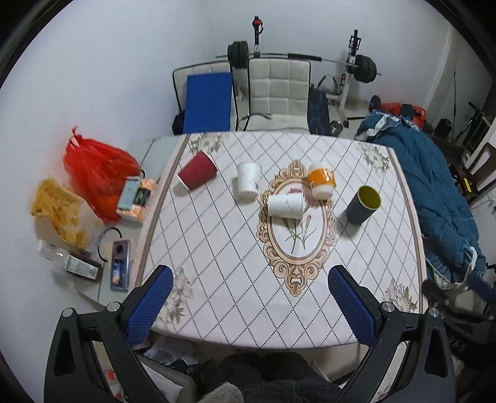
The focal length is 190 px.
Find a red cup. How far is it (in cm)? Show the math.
Location: (197, 174)
Endpoints: (184, 183), (211, 160)
Size in pixels = √((211 - 184)² + (183 - 160)²) = 35 px
Real size ≈ 10.5 cm
Distance from the camera = focal length × real size / size in pixels = 190 × 10.5 / 35 = 57.0 cm
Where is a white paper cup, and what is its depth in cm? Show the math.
Location: (284, 205)
Endpoints: (286, 193), (288, 218)
Size in pixels = √((288 - 286)² + (218 - 193)²) = 25 px
Real size ≈ 6.3 cm
Distance from the camera = focal length × real size / size in pixels = 190 × 6.3 / 25 = 47.9 cm
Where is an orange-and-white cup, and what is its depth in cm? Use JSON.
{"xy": [322, 182], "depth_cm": 48.9}
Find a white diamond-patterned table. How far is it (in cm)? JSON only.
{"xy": [216, 248], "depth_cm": 48.9}
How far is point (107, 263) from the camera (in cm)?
47.9
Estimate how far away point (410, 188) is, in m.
0.98
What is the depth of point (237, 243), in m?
0.49
